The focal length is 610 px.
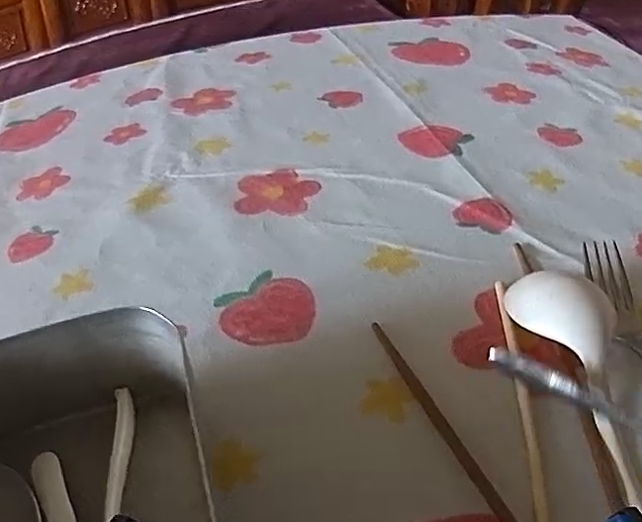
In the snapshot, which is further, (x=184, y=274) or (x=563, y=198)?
(x=563, y=198)

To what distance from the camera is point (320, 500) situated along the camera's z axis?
0.720 feet

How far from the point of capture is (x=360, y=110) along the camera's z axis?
18.64 inches

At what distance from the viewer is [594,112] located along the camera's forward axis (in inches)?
18.63

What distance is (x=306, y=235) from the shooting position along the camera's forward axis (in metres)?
0.35

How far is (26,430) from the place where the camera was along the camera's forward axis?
9.68 inches

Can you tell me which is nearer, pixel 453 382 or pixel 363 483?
pixel 363 483

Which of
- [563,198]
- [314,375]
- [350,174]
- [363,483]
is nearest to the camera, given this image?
[363,483]

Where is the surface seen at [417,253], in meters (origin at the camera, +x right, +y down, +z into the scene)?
(0.053, -0.005, 0.331)

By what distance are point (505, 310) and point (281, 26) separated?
84.1cm

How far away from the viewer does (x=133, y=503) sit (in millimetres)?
222

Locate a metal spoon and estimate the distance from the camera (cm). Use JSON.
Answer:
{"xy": [587, 393], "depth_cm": 24.5}

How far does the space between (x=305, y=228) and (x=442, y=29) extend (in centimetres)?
40.1

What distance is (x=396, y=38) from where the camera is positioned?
0.62m

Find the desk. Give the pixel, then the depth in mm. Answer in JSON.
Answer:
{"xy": [278, 155], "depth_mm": 424}

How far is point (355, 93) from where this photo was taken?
0.50 metres

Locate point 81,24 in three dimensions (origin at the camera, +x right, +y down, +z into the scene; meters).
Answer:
(-0.495, -0.499, 1.125)

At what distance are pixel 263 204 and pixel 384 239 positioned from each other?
0.271ft

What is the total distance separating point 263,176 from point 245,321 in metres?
0.14

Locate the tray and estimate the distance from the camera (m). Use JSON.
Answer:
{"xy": [50, 354], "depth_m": 0.232}
